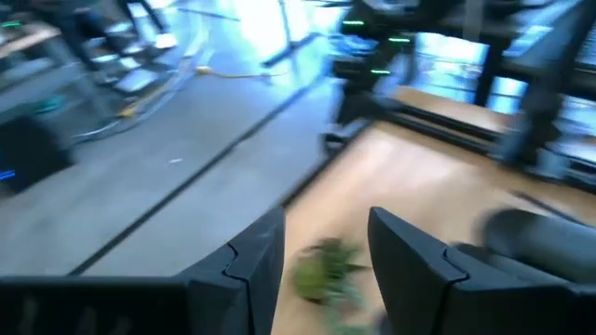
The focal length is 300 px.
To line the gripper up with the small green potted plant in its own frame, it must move 26.5 cm down.
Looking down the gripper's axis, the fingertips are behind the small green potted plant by 31.5 cm.
